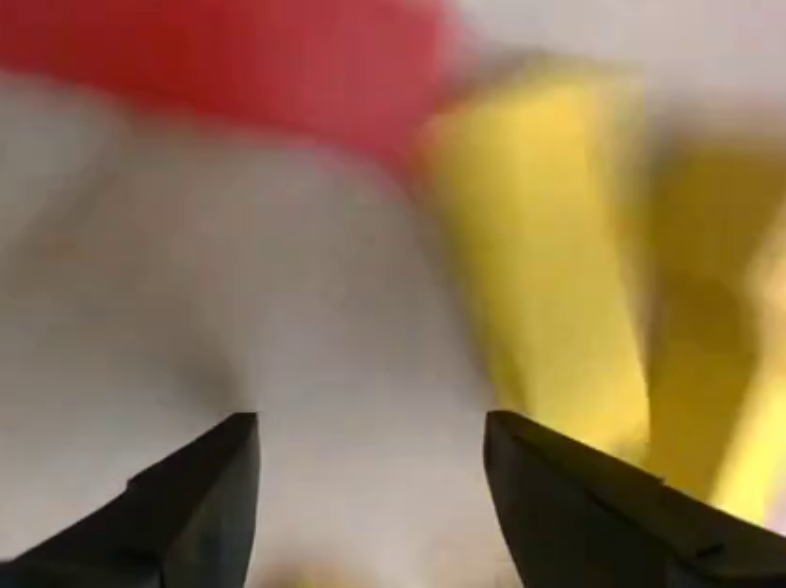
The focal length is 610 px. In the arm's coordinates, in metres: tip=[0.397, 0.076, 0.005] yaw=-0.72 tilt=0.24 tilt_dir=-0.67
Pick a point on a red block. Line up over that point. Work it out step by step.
Red block: at (148, 62)
Spot straight below the gripper: (355, 407)
Offset right in the image ≈ -0.034 m
Offset up in the image ≈ 0.062 m
Image right, in the arm's axes = (cos(yaw), sin(yaw)) = (cos(-0.72), sin(-0.72)) = (0.752, -0.659)
Image up, in the arm's axes = (-sin(yaw), cos(yaw)) = (0.659, 0.752)
Move = offset right · image right + offset up · image up = -0.034 · (0.752, -0.659) + 0.062 · (0.659, 0.752) = (0.015, 0.069) m
New position = tip + move = (0.397, 0.076) + (0.015, 0.069) = (0.412, 0.145) m
Length of the move = √(0.015² + 0.069²) = 0.071 m
Already lined up (within 0.02 m)? 0.071 ≥ 0.02, so no
